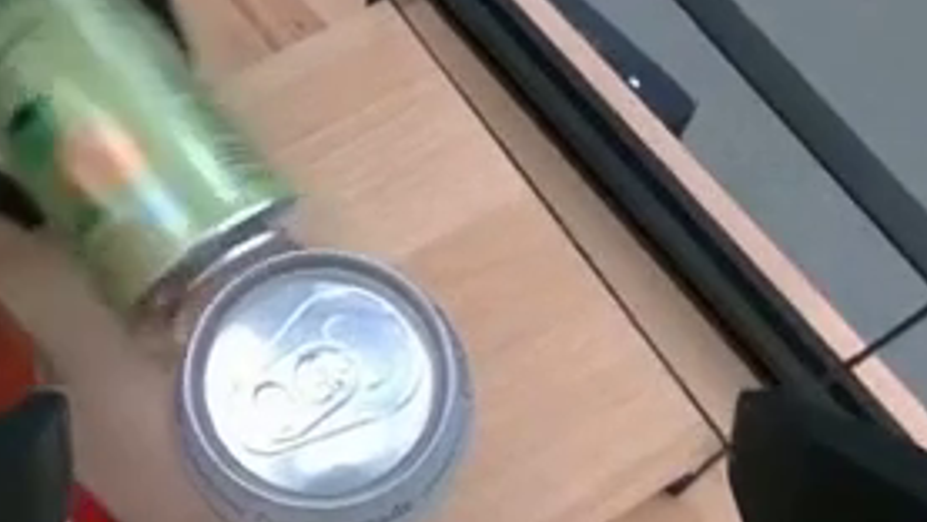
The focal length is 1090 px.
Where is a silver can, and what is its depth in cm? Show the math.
Location: (326, 366)
Edges: (198, 322), (441, 500)
Size in the image = √((441 − 198)² + (500 − 322)²) = 301 px
Physical size ≈ 6.2 cm
Depth = focal length × physical size / size in the image = 1090 × 6.2 / 301 = 22.5 cm
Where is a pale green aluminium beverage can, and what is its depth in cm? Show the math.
Location: (155, 185)
Edges: (26, 190), (185, 68)
Size in the image = √((185 − 26)² + (190 − 68)²) = 200 px
Physical size ≈ 5.5 cm
Depth = focal length × physical size / size in the image = 1090 × 5.5 / 200 = 30.0 cm
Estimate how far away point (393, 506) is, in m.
0.218
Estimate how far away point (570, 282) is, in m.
0.359
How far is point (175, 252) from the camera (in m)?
0.273
